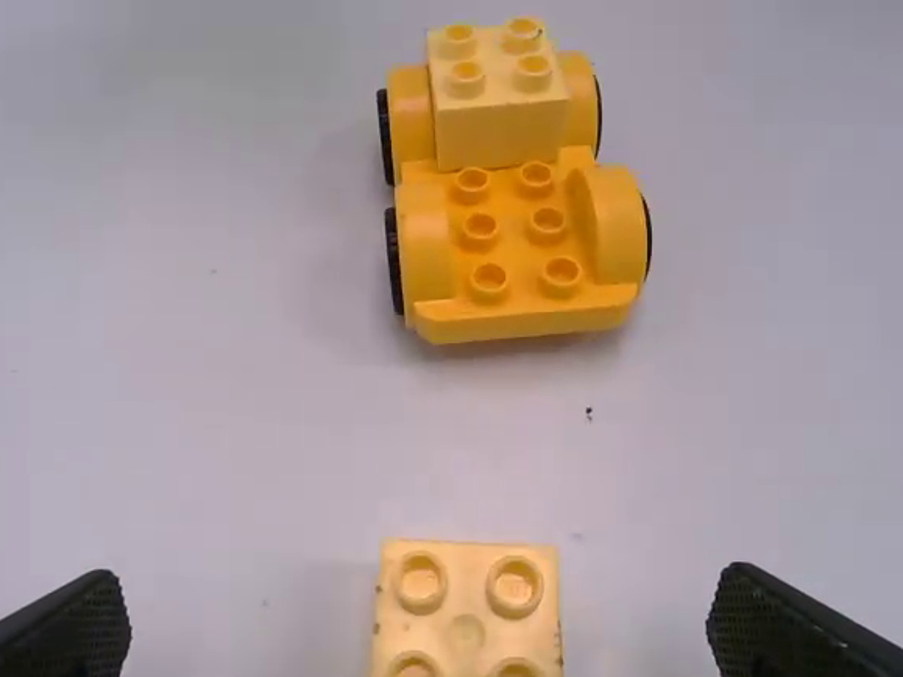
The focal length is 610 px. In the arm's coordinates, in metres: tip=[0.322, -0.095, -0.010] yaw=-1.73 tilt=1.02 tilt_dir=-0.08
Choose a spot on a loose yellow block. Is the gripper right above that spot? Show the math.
Loose yellow block: pixel (465, 663)
Where the gripper would land: (426, 612)
Gap right in the image ≈ 0.006 m
Gap up in the image ≈ -0.008 m
Image right, in the arm's axes = (cos(yaw), sin(yaw)) = (cos(-1.73), sin(-1.73)) = (-0.159, -0.987)
Image up, in the arm's axes = (-sin(yaw), cos(yaw)) = (0.987, -0.159)
Move = gap right × image right + gap up × image up = 0.006 × (-0.159, -0.987) + (-0.008) × (0.987, -0.159) = (-0.009, -0.005) m
Goal = tip + move = (0.322, -0.095) + (-0.009, -0.005) = (0.313, -0.100) m
Distance to move = √((-0.009)² + (-0.005)²) = 0.010 m
Lined up (within 0.02 m)? 0.010 < 0.02, so yes
